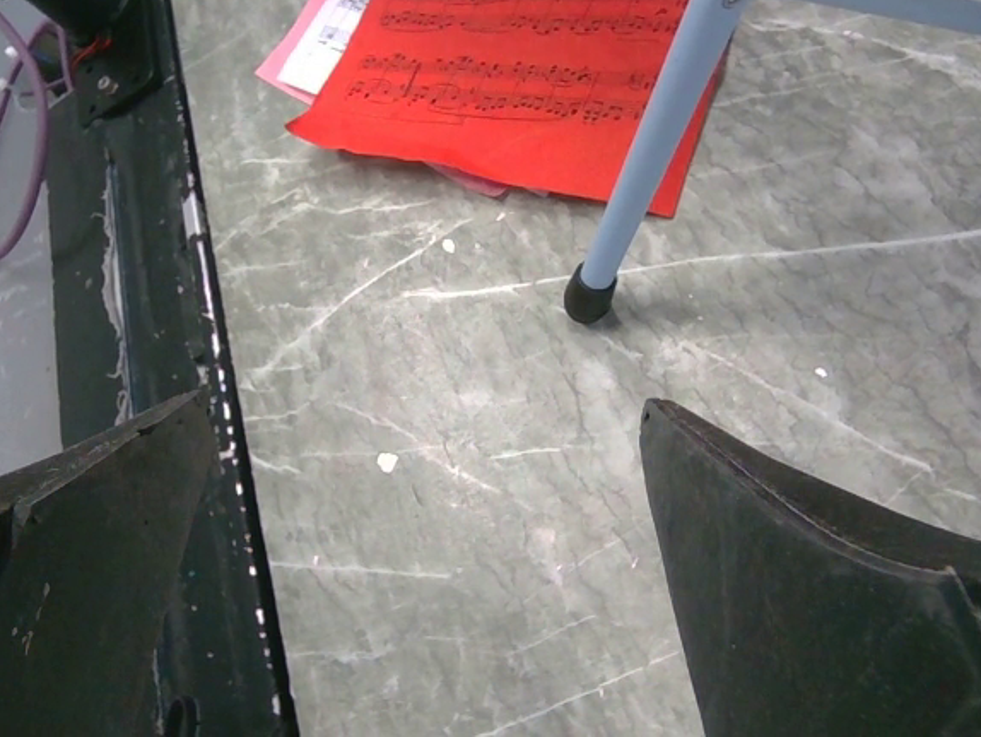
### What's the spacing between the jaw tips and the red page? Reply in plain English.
The gap between the jaw tips and the red page is about 27cm.

